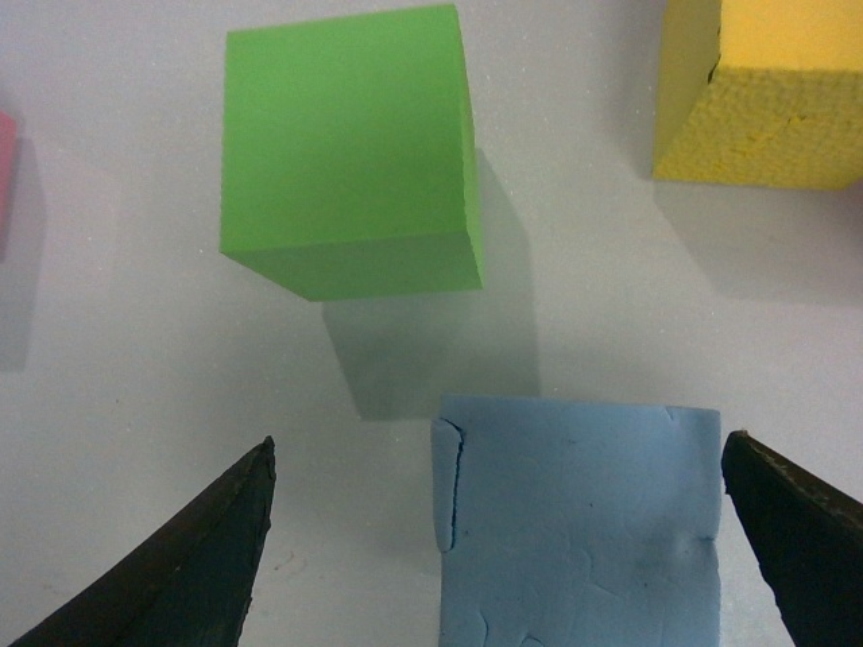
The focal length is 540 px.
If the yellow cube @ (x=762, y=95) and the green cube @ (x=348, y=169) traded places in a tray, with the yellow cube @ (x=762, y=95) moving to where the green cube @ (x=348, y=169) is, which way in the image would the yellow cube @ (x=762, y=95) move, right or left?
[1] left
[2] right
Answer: 1
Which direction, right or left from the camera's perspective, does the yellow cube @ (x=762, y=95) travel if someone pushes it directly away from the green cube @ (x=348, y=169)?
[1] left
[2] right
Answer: 2
